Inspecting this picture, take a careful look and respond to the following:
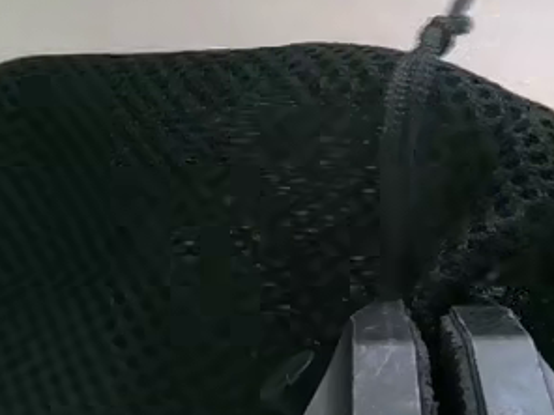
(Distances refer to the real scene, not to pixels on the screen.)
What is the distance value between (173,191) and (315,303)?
0.035 metres

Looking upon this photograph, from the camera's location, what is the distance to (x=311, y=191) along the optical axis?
111 millimetres

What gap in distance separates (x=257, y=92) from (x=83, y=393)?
5.6cm

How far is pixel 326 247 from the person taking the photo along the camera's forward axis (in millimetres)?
105

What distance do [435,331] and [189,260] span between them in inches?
1.78

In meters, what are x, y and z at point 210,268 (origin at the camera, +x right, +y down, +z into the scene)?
(-0.010, 0.009, 0.113)

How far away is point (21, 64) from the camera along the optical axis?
0.543 feet

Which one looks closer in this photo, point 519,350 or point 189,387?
point 519,350

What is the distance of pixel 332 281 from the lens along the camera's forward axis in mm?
102

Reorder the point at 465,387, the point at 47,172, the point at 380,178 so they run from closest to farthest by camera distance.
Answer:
the point at 465,387 < the point at 380,178 < the point at 47,172

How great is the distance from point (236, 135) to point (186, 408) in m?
0.045

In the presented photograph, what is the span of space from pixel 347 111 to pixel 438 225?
30 millimetres

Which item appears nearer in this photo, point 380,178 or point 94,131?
point 380,178

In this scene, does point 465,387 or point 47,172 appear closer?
point 465,387

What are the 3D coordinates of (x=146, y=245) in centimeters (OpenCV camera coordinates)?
(-2.0, 0.6, 12.0)

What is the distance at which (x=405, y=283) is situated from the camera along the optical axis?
0.091 meters

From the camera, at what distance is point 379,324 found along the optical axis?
7.8 cm

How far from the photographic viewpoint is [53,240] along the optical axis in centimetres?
12.6

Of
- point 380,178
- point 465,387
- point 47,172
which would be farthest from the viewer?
point 47,172

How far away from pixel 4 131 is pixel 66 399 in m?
0.055

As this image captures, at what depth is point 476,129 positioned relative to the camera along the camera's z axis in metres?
0.102

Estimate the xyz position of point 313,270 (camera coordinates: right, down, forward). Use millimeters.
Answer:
(5, 9, 104)

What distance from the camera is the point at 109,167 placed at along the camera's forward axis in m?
0.130
